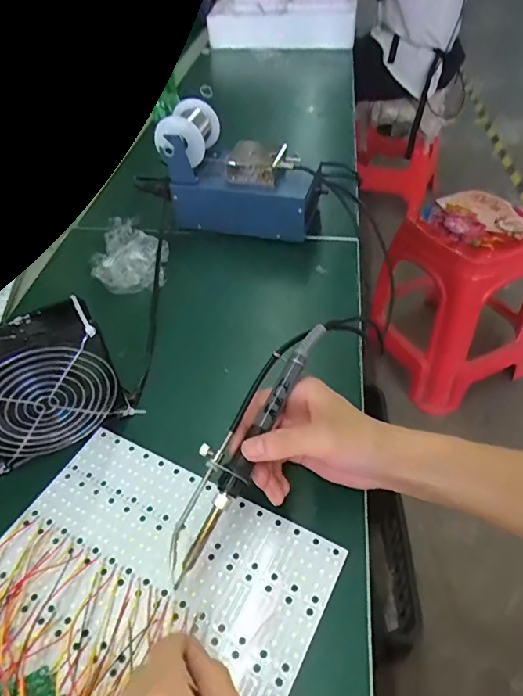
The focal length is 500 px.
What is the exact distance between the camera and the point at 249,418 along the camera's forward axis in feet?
1.239

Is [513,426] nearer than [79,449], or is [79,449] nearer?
[79,449]

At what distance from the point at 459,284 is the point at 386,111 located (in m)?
0.926

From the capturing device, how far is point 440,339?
131.2 centimetres

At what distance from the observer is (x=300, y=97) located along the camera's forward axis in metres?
1.258

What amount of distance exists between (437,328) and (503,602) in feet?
2.104

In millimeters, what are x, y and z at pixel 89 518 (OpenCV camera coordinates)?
(-135, 135, 390)

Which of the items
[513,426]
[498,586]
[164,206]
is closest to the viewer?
[164,206]

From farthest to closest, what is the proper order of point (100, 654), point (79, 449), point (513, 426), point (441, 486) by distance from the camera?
point (513, 426) > point (79, 449) > point (441, 486) > point (100, 654)

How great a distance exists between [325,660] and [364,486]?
12.3 cm

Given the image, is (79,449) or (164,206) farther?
(164,206)

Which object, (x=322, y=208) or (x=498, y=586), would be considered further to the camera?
(x=498, y=586)

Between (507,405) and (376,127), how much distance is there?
44.01 inches

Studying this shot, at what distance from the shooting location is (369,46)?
1.664 m

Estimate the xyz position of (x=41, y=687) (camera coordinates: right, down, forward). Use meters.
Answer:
(-0.135, 0.209, 0.304)

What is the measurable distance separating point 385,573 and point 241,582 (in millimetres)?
782

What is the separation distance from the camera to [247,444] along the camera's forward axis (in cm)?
34.7

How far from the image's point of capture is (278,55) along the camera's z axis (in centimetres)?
129.3

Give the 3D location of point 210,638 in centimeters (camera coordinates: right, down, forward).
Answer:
(-3.4, 19.3, 32.9)

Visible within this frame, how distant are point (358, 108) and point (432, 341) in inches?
39.62

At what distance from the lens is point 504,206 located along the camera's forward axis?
122.7 centimetres

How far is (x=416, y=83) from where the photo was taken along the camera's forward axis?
5.477ft

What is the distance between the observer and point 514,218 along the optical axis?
1176mm
